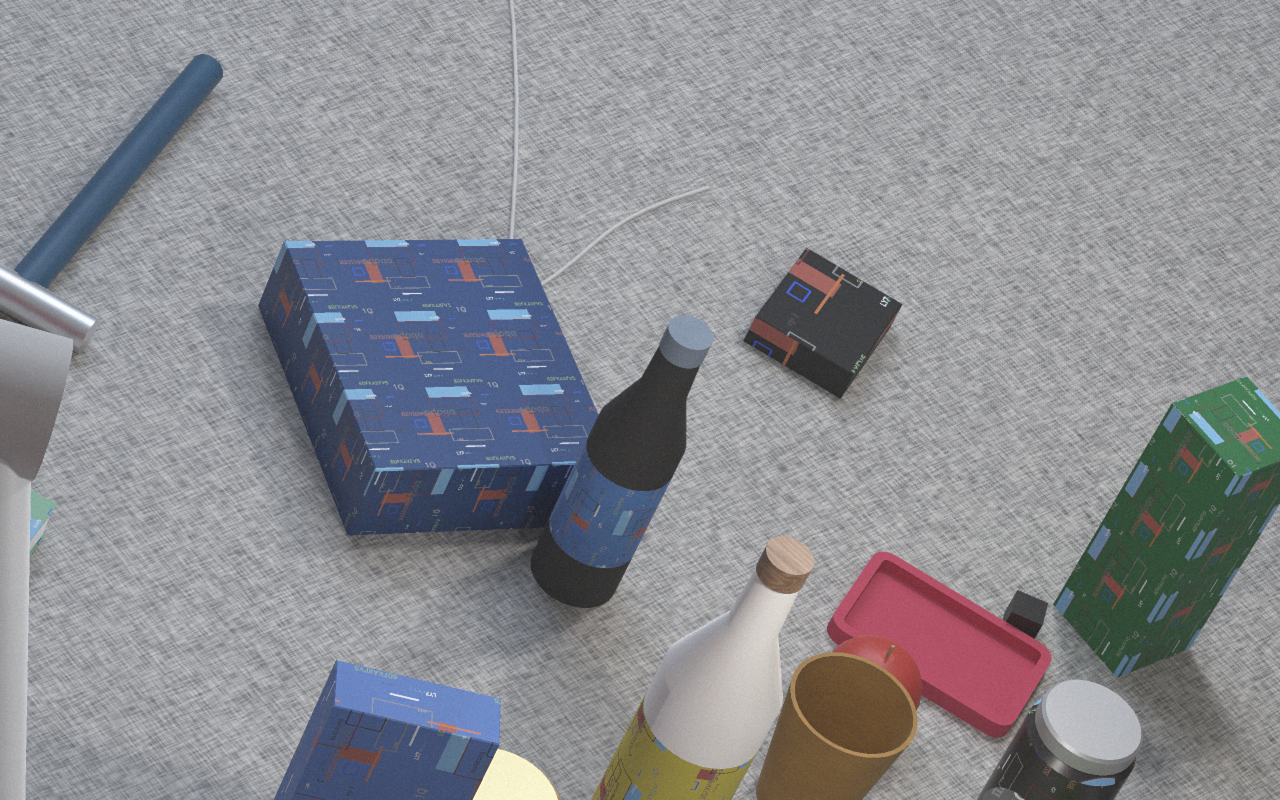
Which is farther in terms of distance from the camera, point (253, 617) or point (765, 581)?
point (253, 617)

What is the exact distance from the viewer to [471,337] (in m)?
3.266

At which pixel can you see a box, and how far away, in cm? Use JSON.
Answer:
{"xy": [822, 322], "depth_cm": 345.4}

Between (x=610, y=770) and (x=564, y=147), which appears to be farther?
(x=564, y=147)

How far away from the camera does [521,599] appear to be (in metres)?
3.205

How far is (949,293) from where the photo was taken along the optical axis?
11.695ft

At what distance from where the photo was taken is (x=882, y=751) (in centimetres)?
313.4

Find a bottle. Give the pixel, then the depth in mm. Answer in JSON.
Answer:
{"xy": [621, 474], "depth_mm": 3133}

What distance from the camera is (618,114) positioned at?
3.579 metres

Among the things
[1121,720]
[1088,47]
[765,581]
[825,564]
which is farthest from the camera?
[1088,47]

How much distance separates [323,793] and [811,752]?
13.97 inches

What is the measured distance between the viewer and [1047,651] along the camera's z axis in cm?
331.8

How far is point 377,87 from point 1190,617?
69.2 cm

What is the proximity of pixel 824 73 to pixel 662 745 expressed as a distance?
88.3cm

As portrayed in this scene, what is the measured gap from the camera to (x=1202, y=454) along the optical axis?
322.6 cm

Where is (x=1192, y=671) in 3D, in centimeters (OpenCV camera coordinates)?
(37.8, 18.6, 337.2)

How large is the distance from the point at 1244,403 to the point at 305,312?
62.3 centimetres

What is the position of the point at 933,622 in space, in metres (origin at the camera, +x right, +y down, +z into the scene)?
(0.197, 0.150, 3.315)

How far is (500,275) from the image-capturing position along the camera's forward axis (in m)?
3.318
